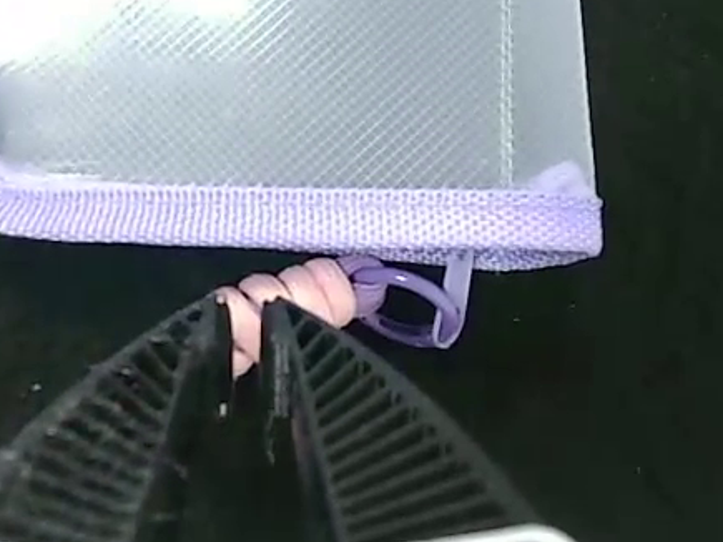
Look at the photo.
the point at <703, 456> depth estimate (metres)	0.178
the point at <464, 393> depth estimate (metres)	0.169
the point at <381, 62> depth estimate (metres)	0.174
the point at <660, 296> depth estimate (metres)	0.181
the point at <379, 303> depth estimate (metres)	0.163
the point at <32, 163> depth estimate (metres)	0.151
